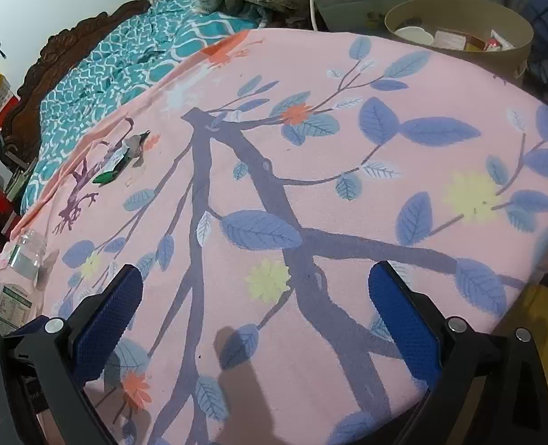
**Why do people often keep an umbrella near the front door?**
It makes the umbrella easy to grab on the way out when it's raining.

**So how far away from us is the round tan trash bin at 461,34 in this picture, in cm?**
Approximately 20.6 centimeters

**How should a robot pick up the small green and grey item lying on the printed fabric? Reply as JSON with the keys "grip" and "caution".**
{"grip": "close the fingers gently around its sides", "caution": "avoid pinching the fabric underneath"}

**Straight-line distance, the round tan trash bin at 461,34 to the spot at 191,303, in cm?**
Approximately 37.2 centimeters

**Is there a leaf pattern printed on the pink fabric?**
Yes, the pink fabric is printed with leaves.

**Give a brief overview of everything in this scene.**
A pink sheet printed with branches, leaves and flowers fills most of the view, with a small green and grey item lying on it. A teal and white patterned fabric and a dark carved wooden edge are at the upper left, and a round tan container with things inside is at the upper right. Two dark gripper fingers with blue inner surfaces reach in from the lower corners.

